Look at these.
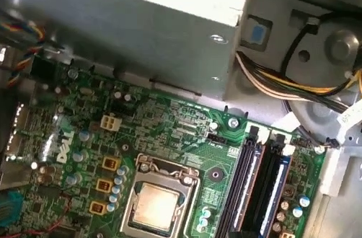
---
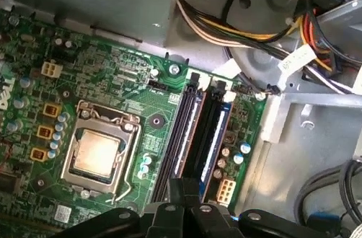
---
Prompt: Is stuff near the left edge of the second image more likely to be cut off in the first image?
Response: no

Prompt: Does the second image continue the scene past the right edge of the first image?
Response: yes

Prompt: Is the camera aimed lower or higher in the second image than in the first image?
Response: lower

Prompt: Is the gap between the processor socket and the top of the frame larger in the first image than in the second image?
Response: yes

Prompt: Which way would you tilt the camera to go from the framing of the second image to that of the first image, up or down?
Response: up

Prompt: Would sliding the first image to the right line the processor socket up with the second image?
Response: no

